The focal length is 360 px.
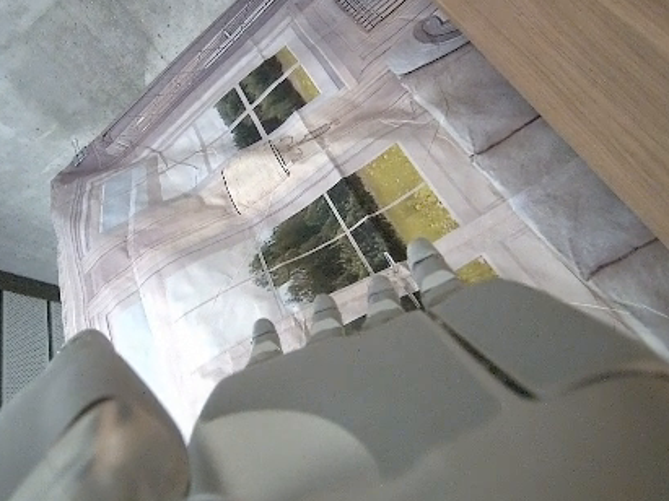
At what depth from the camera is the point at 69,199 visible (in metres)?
0.749

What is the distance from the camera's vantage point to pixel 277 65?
72.4 cm

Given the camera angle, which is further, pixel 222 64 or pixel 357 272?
pixel 222 64

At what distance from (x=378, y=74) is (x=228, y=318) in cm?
44.8

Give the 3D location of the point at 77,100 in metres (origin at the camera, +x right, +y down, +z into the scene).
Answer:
(-0.710, -0.383, 0.885)

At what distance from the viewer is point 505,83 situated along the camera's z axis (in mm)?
562

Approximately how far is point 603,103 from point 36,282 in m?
1.798

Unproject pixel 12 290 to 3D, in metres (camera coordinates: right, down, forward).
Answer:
(-1.282, 0.147, 1.228)

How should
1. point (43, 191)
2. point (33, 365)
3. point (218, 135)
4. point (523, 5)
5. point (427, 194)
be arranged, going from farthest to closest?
point (33, 365), point (43, 191), point (218, 135), point (427, 194), point (523, 5)

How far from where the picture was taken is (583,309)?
44.0 centimetres

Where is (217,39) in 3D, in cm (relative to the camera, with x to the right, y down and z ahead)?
(-27.2, -44.3, 79.2)

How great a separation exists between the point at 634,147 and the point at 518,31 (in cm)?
17.4

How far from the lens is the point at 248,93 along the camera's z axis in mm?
728

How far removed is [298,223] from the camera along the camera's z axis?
1.849 feet

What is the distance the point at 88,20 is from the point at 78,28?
31 millimetres

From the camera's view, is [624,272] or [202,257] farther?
[202,257]

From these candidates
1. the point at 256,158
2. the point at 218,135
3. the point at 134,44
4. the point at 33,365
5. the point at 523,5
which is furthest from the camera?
the point at 33,365

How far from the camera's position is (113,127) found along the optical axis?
33.47 inches

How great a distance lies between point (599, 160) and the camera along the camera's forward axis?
0.469 metres

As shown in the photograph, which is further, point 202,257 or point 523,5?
point 202,257

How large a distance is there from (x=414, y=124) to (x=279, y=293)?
0.309 meters

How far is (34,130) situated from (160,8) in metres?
0.481

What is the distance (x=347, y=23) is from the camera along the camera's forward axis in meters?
0.697
